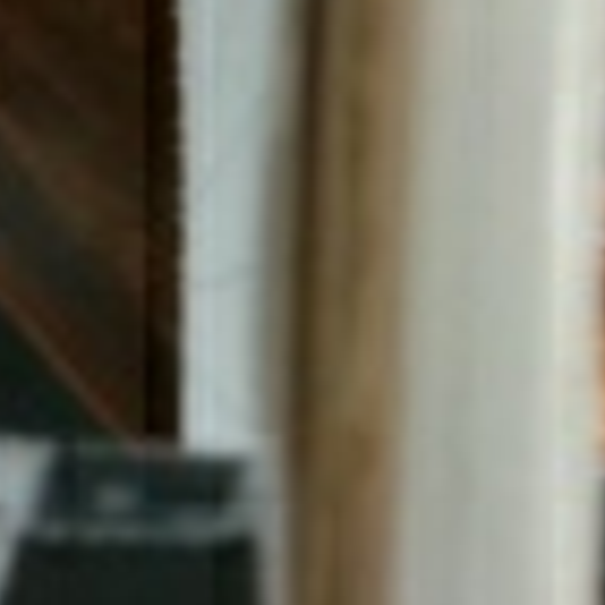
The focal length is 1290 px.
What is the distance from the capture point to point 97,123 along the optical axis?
1.200ft

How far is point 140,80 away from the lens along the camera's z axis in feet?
1.220

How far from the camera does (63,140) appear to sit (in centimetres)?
36.3

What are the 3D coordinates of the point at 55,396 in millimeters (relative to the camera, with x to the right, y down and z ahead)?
(-117, 44, 605)

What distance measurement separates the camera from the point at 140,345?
1.159 feet

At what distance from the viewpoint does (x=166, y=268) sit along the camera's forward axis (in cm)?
36.0

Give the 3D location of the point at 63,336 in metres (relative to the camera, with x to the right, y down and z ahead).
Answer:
(-0.065, 0.009, 0.350)

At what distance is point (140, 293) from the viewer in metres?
0.357

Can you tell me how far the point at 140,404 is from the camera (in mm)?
350

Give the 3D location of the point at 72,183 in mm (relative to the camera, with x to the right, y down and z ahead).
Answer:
(-64, -33, 360)

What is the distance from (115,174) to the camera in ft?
1.192

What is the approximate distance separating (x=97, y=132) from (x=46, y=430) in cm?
27.0

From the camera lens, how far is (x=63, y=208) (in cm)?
35.8
